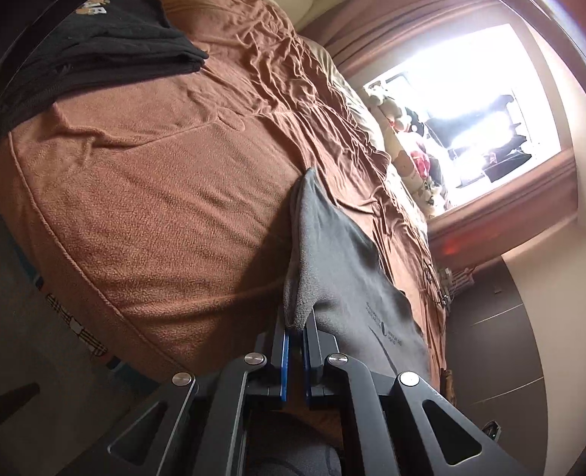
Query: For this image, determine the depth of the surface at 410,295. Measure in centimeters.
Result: Close to 69.2 cm.
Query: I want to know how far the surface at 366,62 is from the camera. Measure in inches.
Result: I'd say 48.3 in.
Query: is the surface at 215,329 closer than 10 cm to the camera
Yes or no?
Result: no
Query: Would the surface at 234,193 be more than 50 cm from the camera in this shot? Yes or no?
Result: no
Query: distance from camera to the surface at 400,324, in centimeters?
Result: I'd estimate 44.6 cm.
